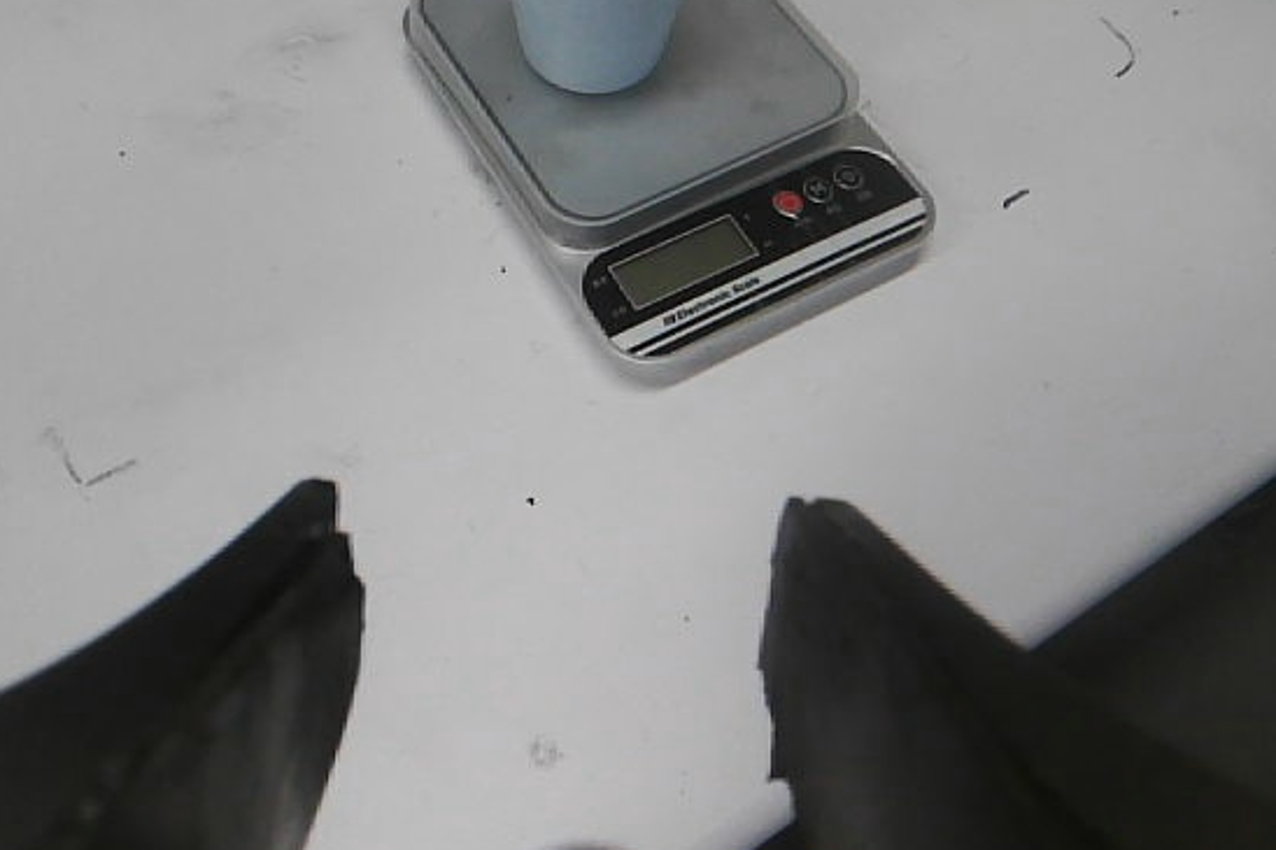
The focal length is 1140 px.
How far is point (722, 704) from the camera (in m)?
0.361
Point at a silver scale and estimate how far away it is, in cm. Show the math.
Pixel: (746, 152)
Edges: (514, 216), (810, 29)
Apparent span = √((810 - 514)² + (216 - 29)²) = 350 px
True span ≈ 14.7 cm
Depth = focal length × true span / apparent span = 1140 × 14.7 / 350 = 47.9 cm
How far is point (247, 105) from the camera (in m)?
0.483
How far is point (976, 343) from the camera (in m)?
0.437
